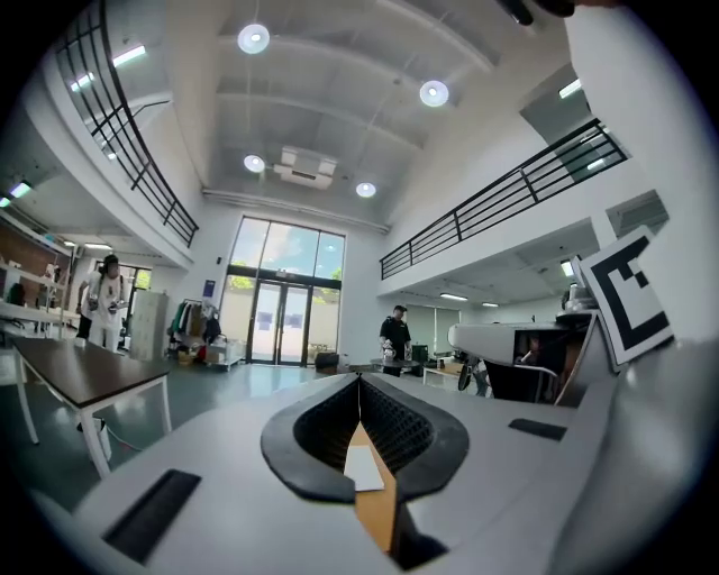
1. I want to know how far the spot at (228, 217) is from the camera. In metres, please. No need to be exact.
3.91
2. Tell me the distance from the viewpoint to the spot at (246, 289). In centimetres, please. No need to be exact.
406
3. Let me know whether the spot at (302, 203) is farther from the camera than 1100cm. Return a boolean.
false
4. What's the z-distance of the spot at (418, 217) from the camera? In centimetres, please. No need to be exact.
393
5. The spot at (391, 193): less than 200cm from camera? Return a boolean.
false
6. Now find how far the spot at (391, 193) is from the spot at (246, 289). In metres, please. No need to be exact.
5.15
